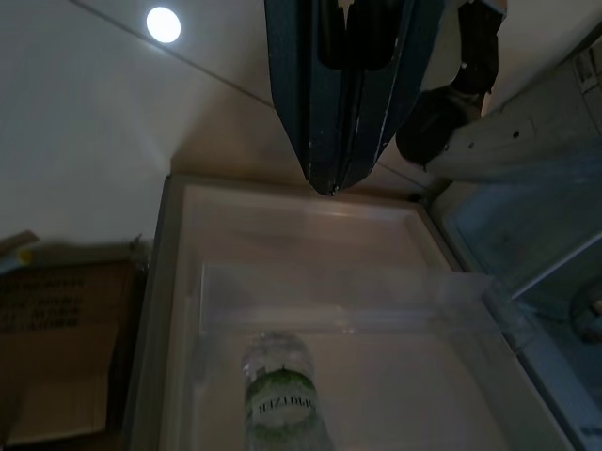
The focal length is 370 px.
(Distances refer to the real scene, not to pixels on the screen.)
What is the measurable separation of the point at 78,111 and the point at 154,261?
0.275 m

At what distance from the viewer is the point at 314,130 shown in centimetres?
8.1

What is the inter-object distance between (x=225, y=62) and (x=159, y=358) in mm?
425

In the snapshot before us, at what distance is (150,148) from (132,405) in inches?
16.28

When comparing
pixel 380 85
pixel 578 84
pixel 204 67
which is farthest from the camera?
pixel 204 67

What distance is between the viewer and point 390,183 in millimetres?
794

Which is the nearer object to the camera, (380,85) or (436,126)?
(380,85)

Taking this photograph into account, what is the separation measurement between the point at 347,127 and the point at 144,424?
0.365 m

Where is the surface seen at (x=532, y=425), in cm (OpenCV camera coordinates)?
(28.8, 24.0, 46.1)

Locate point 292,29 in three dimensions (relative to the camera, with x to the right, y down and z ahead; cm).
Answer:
(-0.2, -3.6, 6.6)

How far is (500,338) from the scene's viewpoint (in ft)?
1.731

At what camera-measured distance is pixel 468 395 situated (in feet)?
1.623

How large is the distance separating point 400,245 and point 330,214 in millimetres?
146

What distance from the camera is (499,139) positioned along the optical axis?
35.2 centimetres

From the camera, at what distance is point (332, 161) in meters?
0.090

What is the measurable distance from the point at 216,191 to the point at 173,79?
188mm

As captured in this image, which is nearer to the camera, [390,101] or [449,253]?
[390,101]

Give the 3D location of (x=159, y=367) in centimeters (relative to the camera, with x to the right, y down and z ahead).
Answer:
(-14.7, 14.0, 38.4)

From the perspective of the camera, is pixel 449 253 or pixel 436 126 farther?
pixel 449 253

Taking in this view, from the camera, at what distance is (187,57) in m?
0.545

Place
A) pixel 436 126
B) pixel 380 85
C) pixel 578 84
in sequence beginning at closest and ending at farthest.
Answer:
pixel 380 85 → pixel 578 84 → pixel 436 126

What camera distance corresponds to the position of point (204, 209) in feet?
2.076

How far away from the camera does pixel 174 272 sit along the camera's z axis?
47.8 cm
